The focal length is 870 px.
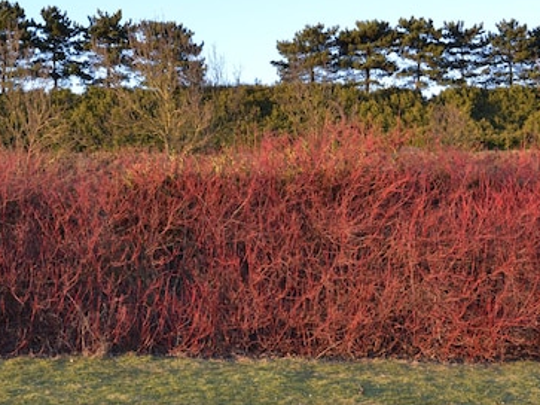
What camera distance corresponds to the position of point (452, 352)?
760 cm

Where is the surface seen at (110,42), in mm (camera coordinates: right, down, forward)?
(-4506, -4531, 24325)

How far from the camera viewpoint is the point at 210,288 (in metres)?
7.68

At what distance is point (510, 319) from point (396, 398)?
2086 millimetres

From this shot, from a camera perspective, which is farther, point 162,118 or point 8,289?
point 162,118

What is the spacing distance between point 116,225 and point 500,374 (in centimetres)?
352

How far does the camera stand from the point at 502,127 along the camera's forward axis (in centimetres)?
2230

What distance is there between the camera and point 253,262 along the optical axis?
7.74 m

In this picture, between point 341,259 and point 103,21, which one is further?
point 103,21

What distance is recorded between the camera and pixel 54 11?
24.6 metres

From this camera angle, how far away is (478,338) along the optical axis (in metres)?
7.55

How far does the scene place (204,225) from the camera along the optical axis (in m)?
7.84

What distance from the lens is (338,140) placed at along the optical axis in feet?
27.2

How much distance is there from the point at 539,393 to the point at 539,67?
20.9 metres

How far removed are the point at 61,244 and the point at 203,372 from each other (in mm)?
1876

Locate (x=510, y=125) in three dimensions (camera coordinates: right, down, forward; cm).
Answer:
(588, -187, 2156)

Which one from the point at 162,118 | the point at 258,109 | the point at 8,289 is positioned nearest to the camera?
the point at 8,289

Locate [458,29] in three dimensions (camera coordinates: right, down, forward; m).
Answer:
(5.79, -5.32, 26.96)

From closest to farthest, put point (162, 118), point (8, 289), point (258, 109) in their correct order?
1. point (8, 289)
2. point (162, 118)
3. point (258, 109)

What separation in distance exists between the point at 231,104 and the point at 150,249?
43.2 ft

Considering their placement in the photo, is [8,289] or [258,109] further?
[258,109]

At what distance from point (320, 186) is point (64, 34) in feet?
61.2

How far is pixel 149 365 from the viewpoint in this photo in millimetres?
6954
